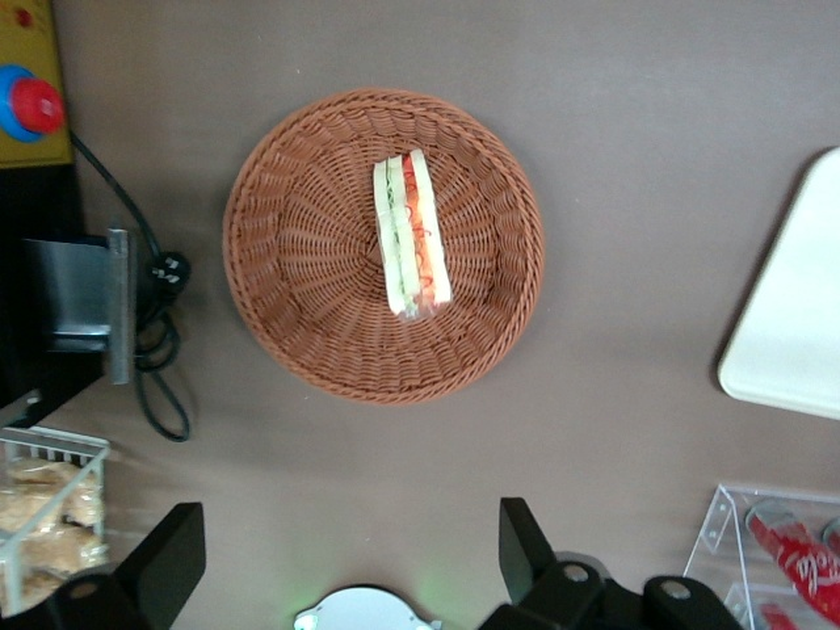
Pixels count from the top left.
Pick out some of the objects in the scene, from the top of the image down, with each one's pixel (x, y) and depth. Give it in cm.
red emergency stop button: [36, 104]; 40.8 cm
brown wicker basket: [303, 271]; 51.2 cm
wrapped sandwich: [418, 284]; 40.0 cm
white tray: [784, 349]; 53.2 cm
clear plastic bin: [87, 453]; 59.6 cm
packaged bread roll: [84, 505]; 60.3 cm
packaged bread roll: [67, 550]; 60.8 cm
clear plastic bin: [726, 557]; 63.5 cm
red Coca-Cola bottle: [813, 568]; 52.0 cm

